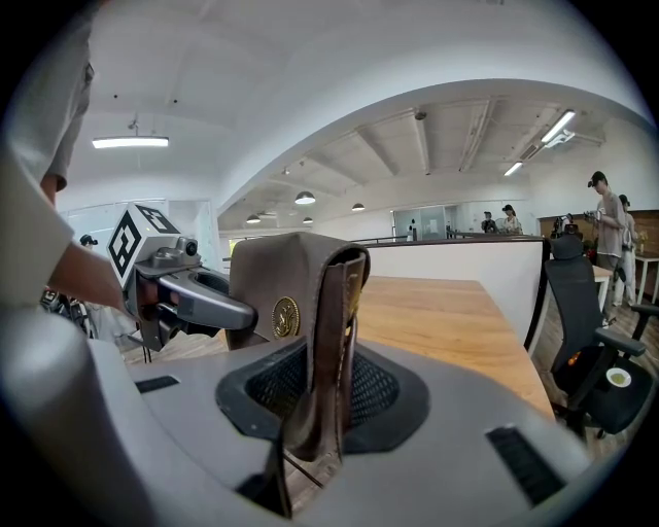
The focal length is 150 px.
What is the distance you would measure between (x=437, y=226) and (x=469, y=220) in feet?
4.938

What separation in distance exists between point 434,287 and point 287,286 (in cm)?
92.5

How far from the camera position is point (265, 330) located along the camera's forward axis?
0.405ft

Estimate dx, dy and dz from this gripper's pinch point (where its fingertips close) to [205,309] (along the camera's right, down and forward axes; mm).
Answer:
(-107, -8, 10)

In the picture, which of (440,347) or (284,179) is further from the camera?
(284,179)

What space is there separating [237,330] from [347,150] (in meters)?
5.254

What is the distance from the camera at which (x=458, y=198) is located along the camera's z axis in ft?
15.611

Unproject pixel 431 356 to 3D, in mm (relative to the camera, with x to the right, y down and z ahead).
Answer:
(264, 250, 323)

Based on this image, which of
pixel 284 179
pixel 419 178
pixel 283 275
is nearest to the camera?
pixel 283 275

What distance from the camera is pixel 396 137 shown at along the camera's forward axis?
3470mm

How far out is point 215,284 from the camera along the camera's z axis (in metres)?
0.173

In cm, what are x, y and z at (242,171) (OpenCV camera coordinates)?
(-152.8, -155.5, 228.8)

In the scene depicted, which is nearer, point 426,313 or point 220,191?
point 426,313

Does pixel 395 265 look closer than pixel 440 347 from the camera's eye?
No

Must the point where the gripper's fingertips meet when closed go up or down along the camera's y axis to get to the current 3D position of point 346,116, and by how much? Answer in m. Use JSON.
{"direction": "up", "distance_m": 1.362}

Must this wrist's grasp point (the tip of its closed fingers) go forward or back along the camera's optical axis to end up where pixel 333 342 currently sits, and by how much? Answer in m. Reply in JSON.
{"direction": "back", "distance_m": 0.019}

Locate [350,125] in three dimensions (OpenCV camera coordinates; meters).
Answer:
(0.200, -1.324, 1.230)

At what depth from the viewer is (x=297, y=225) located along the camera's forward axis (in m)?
7.038

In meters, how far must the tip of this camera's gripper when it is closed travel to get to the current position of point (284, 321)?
0.030

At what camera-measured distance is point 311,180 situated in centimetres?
554.5

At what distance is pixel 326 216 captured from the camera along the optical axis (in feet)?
25.335

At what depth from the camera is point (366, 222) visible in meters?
7.102

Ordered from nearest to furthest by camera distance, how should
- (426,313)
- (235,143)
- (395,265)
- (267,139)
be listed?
(426,313), (395,265), (267,139), (235,143)

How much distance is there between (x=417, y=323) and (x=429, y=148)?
557.0cm

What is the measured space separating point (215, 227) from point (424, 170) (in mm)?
7275

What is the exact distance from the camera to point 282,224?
6524mm

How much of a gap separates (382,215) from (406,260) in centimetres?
634.2
